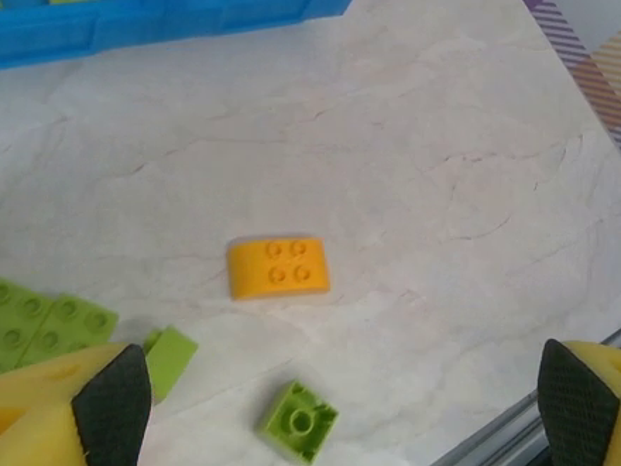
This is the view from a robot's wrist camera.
Question: How far would my fingertips travel in a straight line to get to the small green brick at (298, 421) (centimetres)? A rough figure will do.
Answer: 24 cm, roughly.

Question: how far is the orange curved brick at (278, 267) off the gripper centerline, left or right (centimetres)? A rough figure will do.
Answer: Roughly 4 cm to the left for the orange curved brick at (278, 267).

Question: How far ahead of your fingertips is the orange curved brick at (278, 267), counting only the way the gripper faces (centimetres)? A rough figure will do.
Answer: It's 20 cm.

